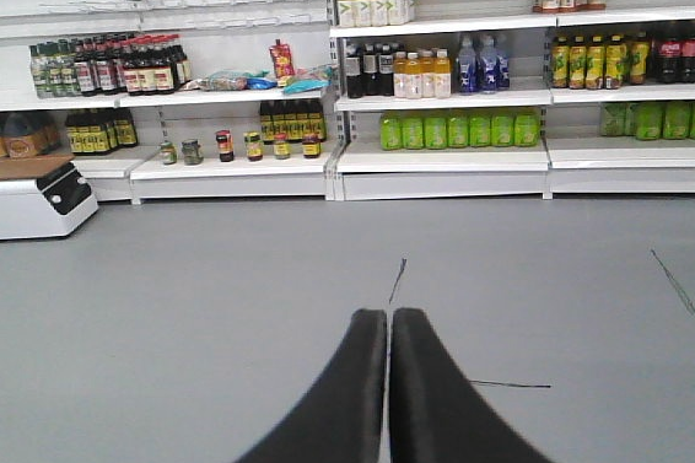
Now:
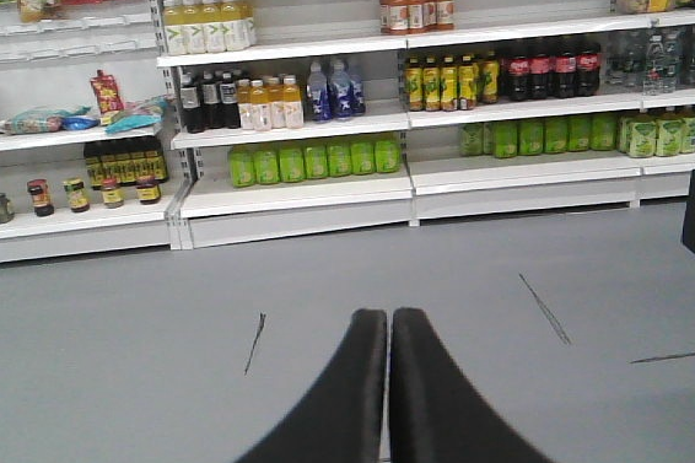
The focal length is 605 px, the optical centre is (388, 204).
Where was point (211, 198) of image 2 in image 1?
[363, 157]
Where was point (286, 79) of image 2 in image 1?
[439, 52]
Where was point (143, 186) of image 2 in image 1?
[307, 142]
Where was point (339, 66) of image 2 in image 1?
[489, 42]
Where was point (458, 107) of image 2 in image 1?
[603, 86]
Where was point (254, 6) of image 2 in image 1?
out of view
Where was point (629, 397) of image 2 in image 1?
out of view
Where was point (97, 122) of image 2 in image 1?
[275, 83]
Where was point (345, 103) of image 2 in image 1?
[491, 77]
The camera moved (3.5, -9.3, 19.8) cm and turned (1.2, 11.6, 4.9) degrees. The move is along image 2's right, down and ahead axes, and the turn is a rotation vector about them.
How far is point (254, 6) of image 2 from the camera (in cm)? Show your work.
Match in image 1: out of view, so can't triangulate
Estimated depth ≈ 239.7 cm
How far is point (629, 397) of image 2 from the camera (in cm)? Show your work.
Match in image 1: out of view, so can't triangulate
Estimated depth ≈ 144.2 cm
